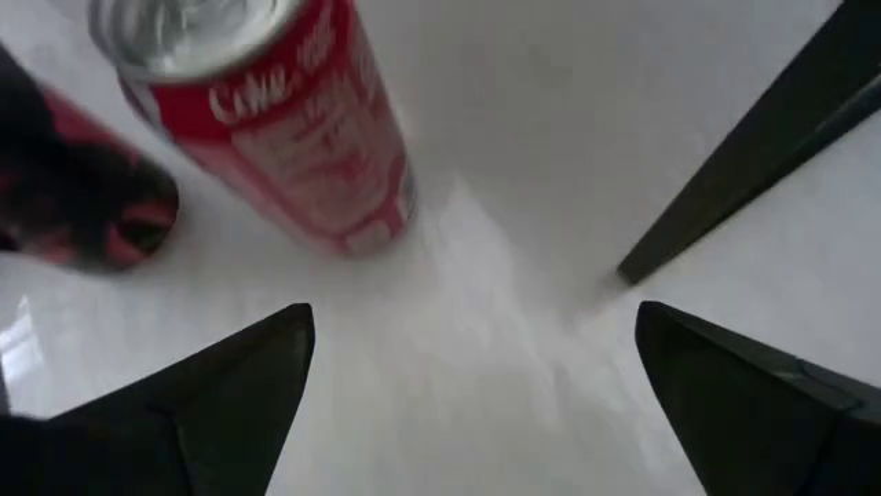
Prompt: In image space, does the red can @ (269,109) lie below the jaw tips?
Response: no

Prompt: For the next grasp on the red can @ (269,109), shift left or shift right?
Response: left

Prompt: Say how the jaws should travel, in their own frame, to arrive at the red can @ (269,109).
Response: 0.052 m left, then 0.049 m up, then 0.016 m forward

